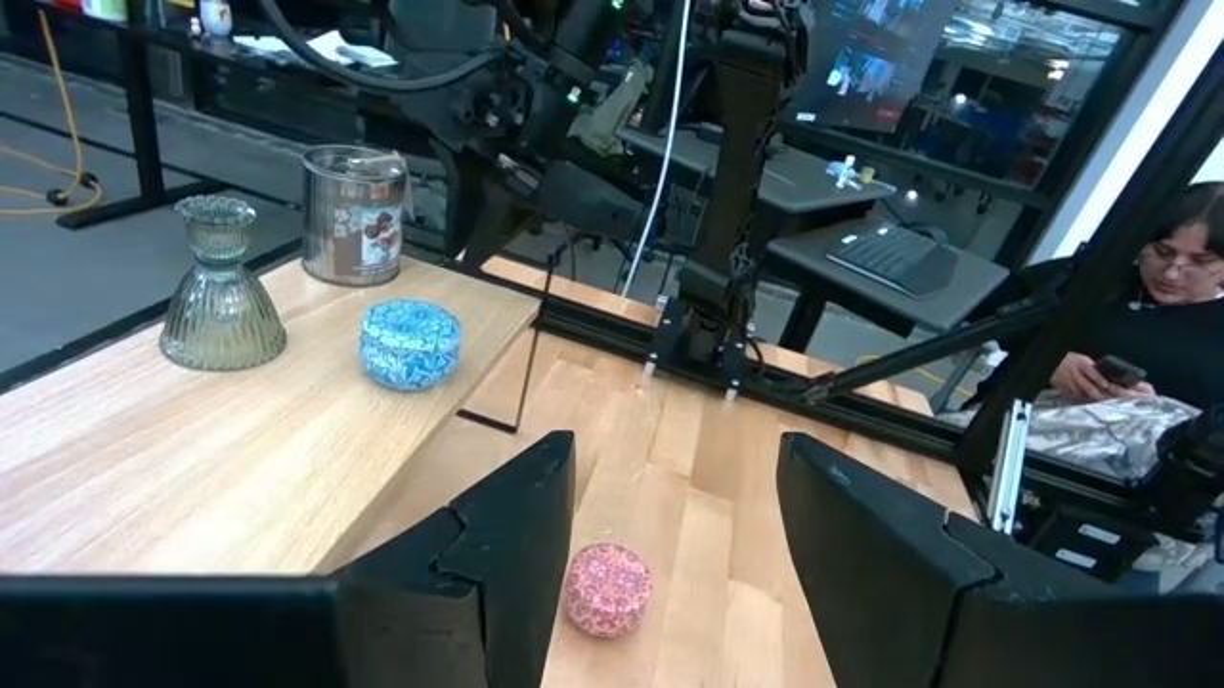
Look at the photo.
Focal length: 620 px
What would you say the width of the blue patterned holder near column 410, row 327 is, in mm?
about 60 millimeters
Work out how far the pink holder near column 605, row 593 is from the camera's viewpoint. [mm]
about 432 millimeters
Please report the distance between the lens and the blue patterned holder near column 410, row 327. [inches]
about 15.4 inches
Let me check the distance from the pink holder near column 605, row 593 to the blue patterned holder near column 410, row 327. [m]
about 0.225 meters
